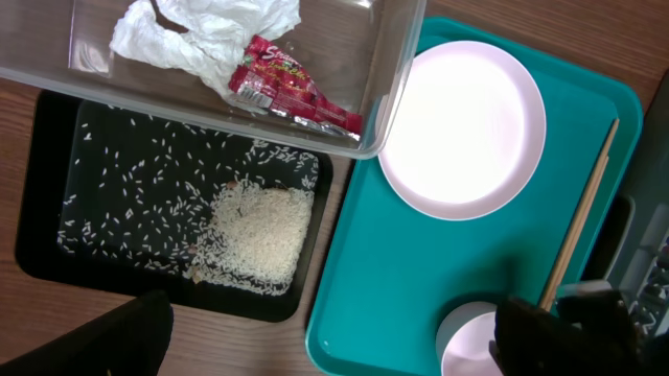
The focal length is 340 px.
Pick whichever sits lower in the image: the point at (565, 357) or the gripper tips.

the point at (565, 357)

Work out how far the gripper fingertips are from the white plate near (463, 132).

~325 mm

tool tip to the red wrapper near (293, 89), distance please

~269 mm

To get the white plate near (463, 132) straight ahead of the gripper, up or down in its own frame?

down

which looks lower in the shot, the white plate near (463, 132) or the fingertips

the fingertips

